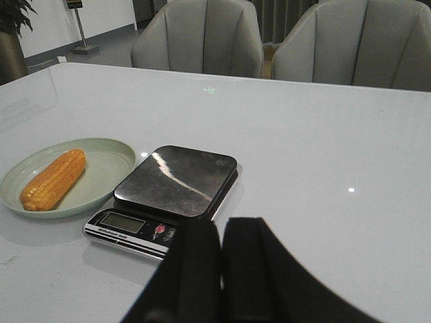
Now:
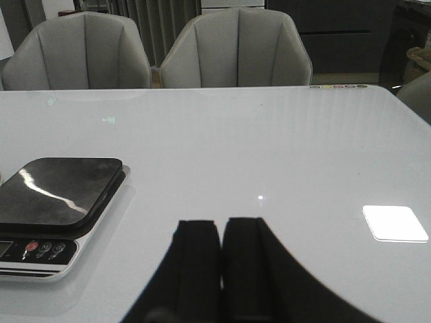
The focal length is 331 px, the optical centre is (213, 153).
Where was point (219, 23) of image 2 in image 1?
[344, 11]
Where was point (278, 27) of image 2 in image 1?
[413, 19]
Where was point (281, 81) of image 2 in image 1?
[405, 81]
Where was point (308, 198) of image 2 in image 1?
[426, 233]
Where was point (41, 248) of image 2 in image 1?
[167, 233]
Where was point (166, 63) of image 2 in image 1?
[279, 51]
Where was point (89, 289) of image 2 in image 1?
hidden
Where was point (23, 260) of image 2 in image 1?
[153, 240]
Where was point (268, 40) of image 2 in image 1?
[398, 34]
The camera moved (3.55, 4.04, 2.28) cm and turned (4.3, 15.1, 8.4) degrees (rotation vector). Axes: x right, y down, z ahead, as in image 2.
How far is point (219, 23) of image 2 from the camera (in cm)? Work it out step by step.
In image 1: (344, 11)
Lens distortion: small
Corrected for the turn = (344, 11) rotated by (-4.3, -15.1, -8.4) degrees = (231, 37)
Parallax in y = 37 - 23 = 14 px
Pixels from centre = 37 - 153 = -116 px
Depth = (focal length · move down - pixels from centre · move ahead) / parallax = (331 · 4.04 - (-116) · 2.28) / 14 = (1337.24 - (-264.48)) / 14 = 1601.72 / 14 = 114.4 cm
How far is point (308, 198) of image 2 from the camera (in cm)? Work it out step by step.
In image 1: (426, 233)
Lens distortion: small
Corrected for the turn = (426, 233) rotated by (-4.3, -15.1, -8.4) degrees = (331, 225)
Parallax in y = 225 - 198 = 27 px
Pixels from centre = 225 - 153 = 72 px
Depth = (focal length · move down - pixels from centre · move ahead) / parallax = (331 · 4.04 - 72 · 2.28) / 27 = (1337.24 - 164.16) / 27 = 1173.08 / 27 = 43.4 cm
